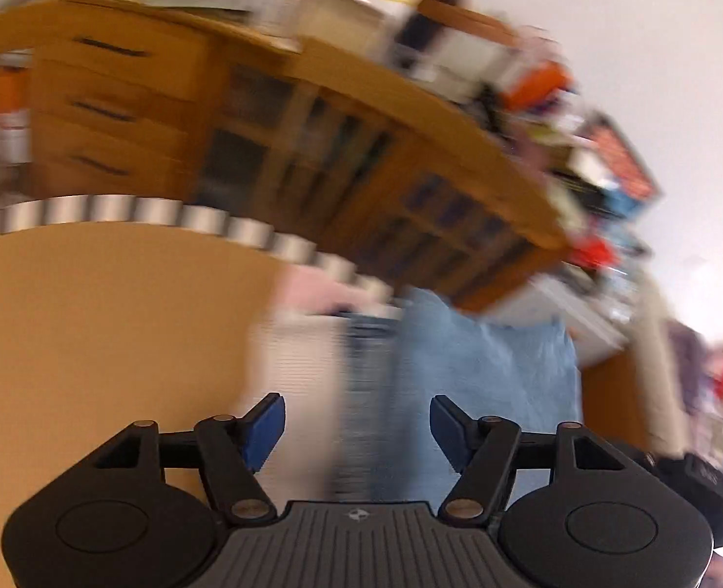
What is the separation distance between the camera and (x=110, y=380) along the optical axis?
22.4 cm

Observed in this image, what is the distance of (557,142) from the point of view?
1.832ft

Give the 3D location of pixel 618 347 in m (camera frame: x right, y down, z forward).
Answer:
(0.943, 0.178, 1.065)

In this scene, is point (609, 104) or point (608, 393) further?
point (608, 393)

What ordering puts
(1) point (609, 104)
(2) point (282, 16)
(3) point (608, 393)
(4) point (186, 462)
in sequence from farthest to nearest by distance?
(3) point (608, 393)
(1) point (609, 104)
(2) point (282, 16)
(4) point (186, 462)

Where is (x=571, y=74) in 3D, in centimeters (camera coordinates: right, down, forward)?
(56.9, -60.8, 72.0)

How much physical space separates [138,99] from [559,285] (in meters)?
1.046

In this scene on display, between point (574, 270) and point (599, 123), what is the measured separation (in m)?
0.449

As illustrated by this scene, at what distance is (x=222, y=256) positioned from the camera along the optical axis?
1.112 ft

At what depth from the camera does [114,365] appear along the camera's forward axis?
9.14 inches

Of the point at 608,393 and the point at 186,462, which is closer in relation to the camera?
the point at 186,462

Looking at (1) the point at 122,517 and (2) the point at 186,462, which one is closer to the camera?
(1) the point at 122,517

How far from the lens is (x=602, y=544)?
0.040 m

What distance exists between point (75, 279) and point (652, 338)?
1.597 m

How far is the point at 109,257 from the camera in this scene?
0.271 meters

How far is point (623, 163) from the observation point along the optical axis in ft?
2.800

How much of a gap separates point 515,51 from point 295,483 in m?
0.842

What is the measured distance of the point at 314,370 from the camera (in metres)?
0.233

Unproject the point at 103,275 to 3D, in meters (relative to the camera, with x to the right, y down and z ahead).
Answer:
(-0.228, -0.020, 0.260)

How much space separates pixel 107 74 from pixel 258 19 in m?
0.276

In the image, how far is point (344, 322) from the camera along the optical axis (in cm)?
25.7

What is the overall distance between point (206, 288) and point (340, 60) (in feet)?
1.158

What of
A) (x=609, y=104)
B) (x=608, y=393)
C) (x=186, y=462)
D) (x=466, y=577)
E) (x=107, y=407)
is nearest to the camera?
(x=466, y=577)
